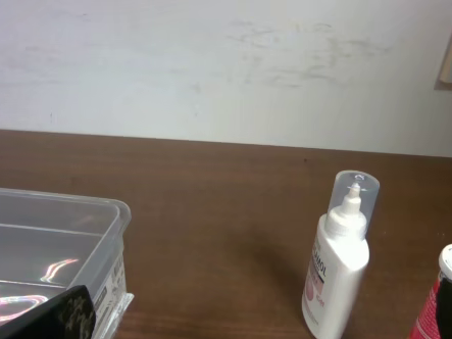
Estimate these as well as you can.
Input: left or right: the bottle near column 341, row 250 position relative to gripper in the image?
Output: Right.
Input: Does 8 centimetres of forward motion overshoot the bottle, in terms of where the gripper's fingertips end up?
Output: Nope.
